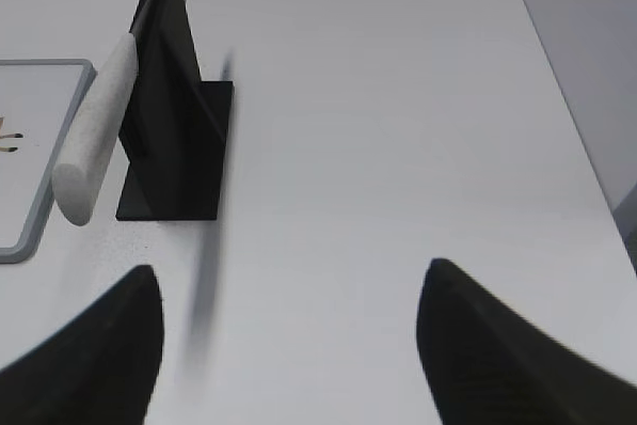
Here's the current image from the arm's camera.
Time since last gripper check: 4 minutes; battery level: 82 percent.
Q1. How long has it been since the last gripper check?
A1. It has been 4 minutes since the last gripper check.

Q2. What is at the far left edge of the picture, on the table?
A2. It is a flat, white, tray-like or board-like object with a grey rim.

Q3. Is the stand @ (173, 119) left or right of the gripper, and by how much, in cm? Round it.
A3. 8 left

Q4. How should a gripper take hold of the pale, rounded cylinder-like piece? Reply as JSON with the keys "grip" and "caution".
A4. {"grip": "Close the fingers gently around the sides of the pale piece", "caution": "Avoid knocking the black stand next to it"}

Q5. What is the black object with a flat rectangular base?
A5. It looks like a black stand with an upright part rising from its base.

